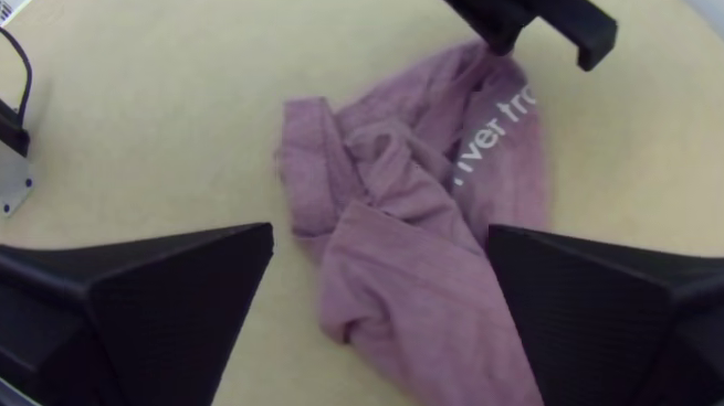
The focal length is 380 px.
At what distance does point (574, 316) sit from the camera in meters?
0.069

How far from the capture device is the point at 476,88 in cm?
23.2

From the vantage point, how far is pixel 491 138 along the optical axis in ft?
0.684

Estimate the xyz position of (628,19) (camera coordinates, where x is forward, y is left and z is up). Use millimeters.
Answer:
(274, -265, 171)

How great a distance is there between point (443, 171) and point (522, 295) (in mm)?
133

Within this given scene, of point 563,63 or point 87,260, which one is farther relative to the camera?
point 563,63

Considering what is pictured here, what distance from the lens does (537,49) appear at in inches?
10.33

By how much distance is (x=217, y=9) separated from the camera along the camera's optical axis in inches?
11.09

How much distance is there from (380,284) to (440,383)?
0.224 feet

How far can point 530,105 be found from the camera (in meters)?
0.207

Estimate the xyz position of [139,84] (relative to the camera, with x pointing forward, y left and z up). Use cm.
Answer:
(26.2, 18.4, 8.9)

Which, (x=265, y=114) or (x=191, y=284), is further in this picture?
(x=265, y=114)

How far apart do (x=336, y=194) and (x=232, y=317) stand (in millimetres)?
134

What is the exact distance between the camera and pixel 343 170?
8.74 inches

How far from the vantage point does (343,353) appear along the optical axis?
208 mm

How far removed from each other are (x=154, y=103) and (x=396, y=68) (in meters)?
0.189

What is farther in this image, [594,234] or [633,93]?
[633,93]

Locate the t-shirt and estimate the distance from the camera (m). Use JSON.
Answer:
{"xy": [404, 269], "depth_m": 0.215}
